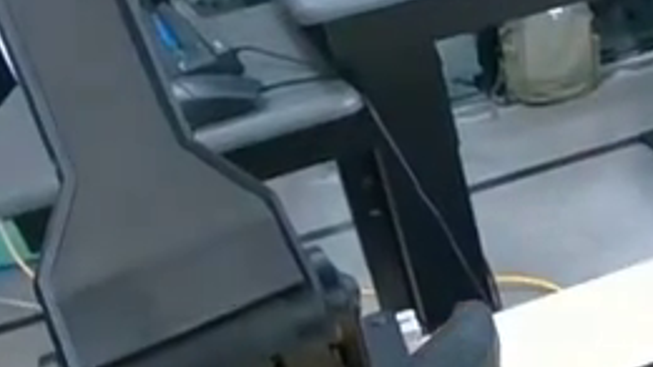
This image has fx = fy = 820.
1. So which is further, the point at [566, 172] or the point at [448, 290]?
point at [566, 172]
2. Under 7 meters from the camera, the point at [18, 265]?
yes
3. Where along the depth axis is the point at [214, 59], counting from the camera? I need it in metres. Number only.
0.83
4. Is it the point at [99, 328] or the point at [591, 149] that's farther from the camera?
point at [591, 149]
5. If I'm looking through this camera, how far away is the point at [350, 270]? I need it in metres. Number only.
2.34
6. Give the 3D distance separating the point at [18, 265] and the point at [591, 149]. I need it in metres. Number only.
2.02
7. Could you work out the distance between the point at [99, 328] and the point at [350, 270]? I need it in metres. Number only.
2.11
